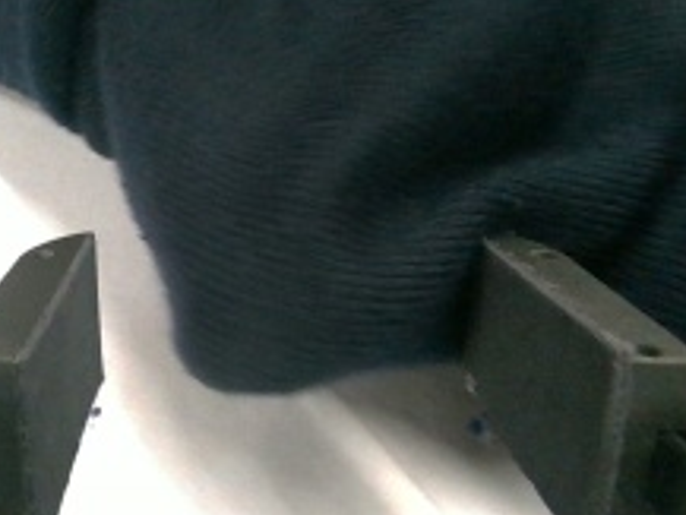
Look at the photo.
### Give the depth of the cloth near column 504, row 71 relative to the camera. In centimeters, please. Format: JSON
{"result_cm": 11.9}

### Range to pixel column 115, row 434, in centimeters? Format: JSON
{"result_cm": 14.7}

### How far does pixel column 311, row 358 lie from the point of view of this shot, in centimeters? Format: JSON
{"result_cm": 12.5}

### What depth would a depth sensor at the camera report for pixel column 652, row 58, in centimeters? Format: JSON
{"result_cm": 12.0}

